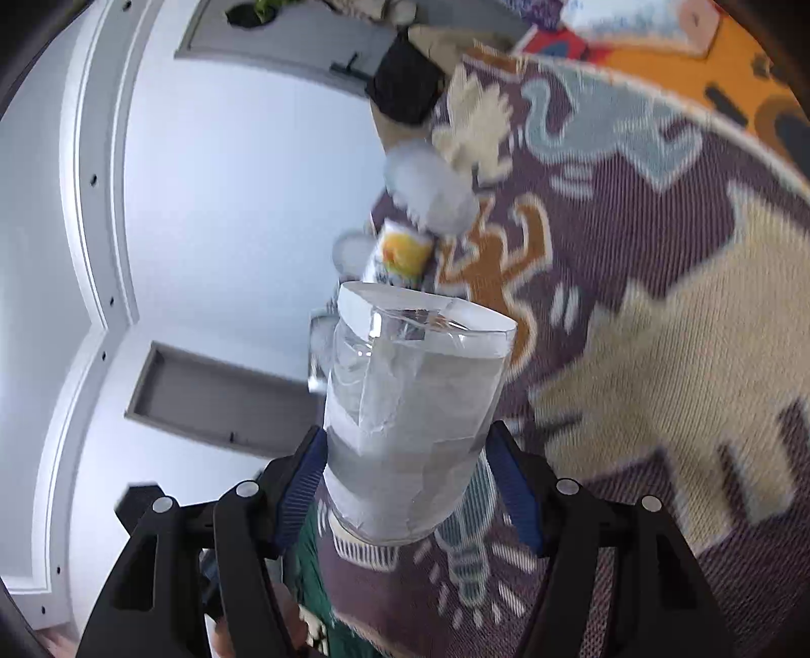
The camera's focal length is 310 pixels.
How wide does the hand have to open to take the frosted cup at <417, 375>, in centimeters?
6.0 centimetres

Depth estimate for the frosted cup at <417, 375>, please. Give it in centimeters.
9.2 centimetres

